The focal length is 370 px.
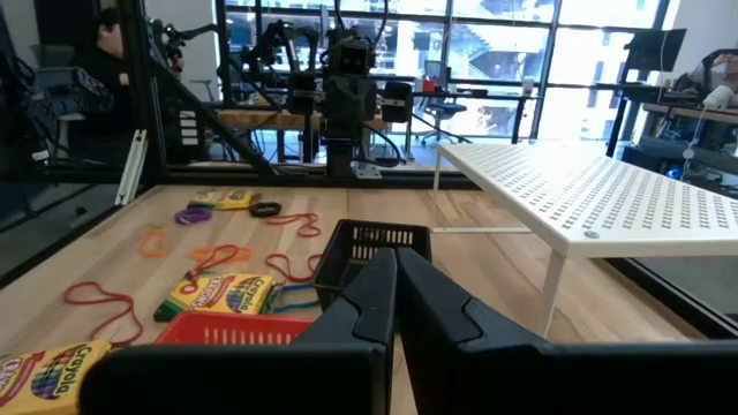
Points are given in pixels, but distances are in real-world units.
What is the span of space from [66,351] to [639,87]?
403.4 cm

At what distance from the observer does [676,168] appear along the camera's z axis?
3.049m

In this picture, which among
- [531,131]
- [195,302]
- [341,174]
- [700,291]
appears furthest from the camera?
[531,131]

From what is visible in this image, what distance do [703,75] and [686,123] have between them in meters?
0.396

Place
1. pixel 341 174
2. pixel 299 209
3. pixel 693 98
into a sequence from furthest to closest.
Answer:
pixel 693 98 > pixel 341 174 > pixel 299 209

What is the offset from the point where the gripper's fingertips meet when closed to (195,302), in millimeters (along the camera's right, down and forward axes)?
(-179, 76, 257)

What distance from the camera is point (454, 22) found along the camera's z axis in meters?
3.277

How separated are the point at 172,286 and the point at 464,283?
0.333 m

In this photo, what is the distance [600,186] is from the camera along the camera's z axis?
364 mm

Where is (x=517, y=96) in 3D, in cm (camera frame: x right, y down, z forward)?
(136.2, -99.8, 340.3)

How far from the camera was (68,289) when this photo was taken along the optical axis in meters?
0.399

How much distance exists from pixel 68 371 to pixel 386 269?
32.4cm

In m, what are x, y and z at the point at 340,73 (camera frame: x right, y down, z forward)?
(-0.041, -0.204, 0.578)

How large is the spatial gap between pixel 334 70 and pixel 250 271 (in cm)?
32.9

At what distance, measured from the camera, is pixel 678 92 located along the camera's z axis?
2916mm

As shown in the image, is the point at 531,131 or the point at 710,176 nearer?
the point at 710,176

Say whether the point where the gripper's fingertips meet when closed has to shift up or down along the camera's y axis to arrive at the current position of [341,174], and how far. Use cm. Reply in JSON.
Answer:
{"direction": "up", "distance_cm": 8.2}

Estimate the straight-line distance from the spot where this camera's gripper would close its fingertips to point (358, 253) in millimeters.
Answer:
372

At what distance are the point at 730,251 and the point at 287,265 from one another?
0.411m

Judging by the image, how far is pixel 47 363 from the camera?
11.44 inches

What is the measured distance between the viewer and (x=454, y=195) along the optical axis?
75.8 cm

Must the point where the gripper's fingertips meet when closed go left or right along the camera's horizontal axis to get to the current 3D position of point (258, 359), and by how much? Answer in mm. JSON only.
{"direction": "left", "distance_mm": 20}

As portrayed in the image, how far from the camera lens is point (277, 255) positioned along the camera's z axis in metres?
0.491

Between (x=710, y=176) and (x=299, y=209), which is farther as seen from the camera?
(x=710, y=176)

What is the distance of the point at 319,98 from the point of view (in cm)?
56.9

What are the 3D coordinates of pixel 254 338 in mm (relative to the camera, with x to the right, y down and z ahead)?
(-90, 105, 298)

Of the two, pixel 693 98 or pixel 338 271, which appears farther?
pixel 693 98
